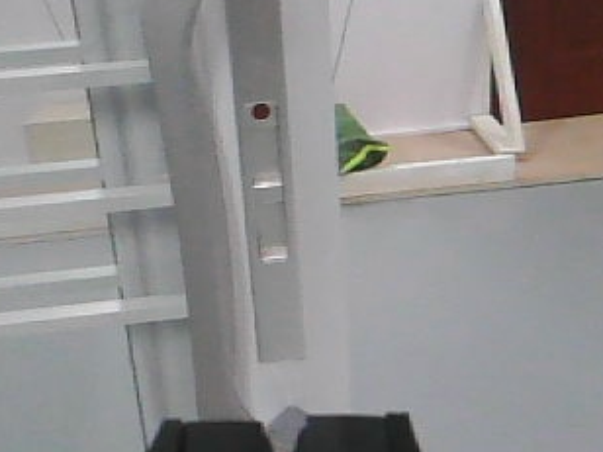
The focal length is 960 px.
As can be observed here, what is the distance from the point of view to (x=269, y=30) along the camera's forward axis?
0.437 metres

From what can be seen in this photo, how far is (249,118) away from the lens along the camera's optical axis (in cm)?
45.5

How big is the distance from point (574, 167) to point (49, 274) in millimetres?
2644

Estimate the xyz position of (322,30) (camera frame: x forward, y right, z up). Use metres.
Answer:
(0.452, 0.010, 0.091)

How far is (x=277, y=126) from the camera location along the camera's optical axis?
1.502ft

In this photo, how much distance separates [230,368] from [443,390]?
149.2 centimetres

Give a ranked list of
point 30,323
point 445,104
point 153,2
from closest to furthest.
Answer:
point 153,2, point 30,323, point 445,104

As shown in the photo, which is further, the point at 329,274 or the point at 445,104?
the point at 445,104

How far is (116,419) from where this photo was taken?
0.526 m

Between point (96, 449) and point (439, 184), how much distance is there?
2.389 meters

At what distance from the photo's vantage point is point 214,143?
1.417 feet

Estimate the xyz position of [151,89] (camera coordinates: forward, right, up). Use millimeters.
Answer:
(449, -69, 63)

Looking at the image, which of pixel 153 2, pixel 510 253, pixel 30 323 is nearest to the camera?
pixel 153 2

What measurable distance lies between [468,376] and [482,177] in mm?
1047

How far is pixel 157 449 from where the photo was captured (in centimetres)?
10.5

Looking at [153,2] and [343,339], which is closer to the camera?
[153,2]

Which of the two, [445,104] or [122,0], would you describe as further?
[445,104]

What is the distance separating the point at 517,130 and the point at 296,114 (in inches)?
106.44

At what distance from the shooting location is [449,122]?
3356 millimetres

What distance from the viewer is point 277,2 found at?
43.2 centimetres

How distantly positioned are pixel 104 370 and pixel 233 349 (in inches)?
3.05

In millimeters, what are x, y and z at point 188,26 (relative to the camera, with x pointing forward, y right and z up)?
(397, -46, 82)

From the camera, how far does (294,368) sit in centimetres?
51.4
